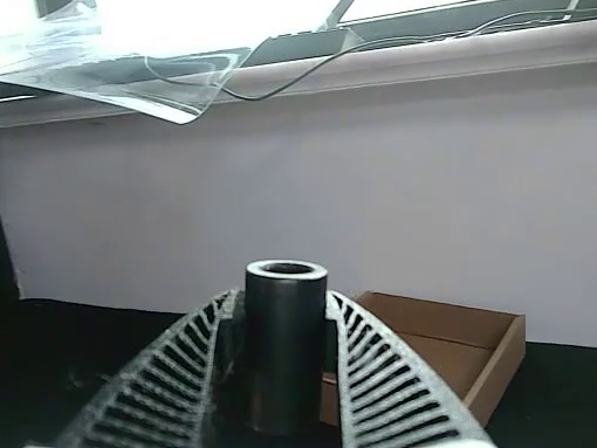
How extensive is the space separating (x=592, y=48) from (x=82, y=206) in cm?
66.6

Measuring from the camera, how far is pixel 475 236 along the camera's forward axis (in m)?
0.560

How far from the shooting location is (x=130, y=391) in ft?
0.314

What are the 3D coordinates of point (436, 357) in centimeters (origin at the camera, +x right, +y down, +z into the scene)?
(13.7, 13.3, 52.1)

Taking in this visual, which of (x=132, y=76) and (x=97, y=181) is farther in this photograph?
(x=97, y=181)

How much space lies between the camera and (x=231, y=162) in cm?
66.0

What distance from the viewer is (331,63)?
53.6cm

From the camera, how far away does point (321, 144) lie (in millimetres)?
606

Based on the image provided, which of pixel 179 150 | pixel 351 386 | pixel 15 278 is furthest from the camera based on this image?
pixel 15 278

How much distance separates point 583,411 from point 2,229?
2.743ft

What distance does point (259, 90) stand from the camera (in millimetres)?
581

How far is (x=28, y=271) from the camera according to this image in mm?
866

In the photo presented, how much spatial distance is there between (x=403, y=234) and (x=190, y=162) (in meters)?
0.288

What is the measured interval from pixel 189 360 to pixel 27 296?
89.5 cm

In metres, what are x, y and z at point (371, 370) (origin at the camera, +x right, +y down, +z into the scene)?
(0.014, 0.029, 0.104)

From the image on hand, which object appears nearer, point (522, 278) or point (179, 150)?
point (522, 278)

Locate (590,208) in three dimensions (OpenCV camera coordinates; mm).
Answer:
(285, -15, 509)

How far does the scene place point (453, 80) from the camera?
0.530 meters

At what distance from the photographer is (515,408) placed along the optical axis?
1.359 feet

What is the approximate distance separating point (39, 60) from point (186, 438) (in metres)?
0.667

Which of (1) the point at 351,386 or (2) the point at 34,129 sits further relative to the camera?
(2) the point at 34,129

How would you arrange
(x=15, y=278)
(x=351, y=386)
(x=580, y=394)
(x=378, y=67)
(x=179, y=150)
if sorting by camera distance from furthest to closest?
(x=15, y=278), (x=179, y=150), (x=378, y=67), (x=580, y=394), (x=351, y=386)

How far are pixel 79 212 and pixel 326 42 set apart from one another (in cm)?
44.0
